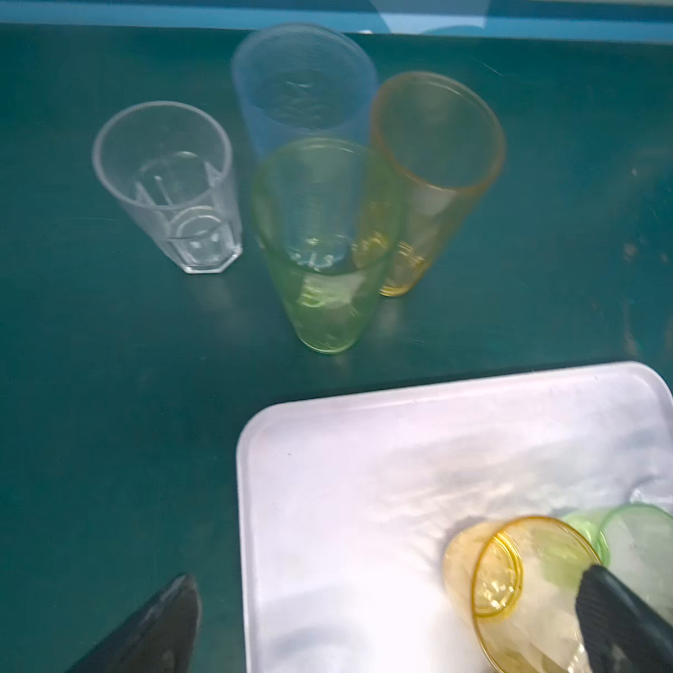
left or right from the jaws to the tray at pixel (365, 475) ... left
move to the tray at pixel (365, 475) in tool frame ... 1.3 cm left, then 11.2 cm down, then 16.7 cm forward
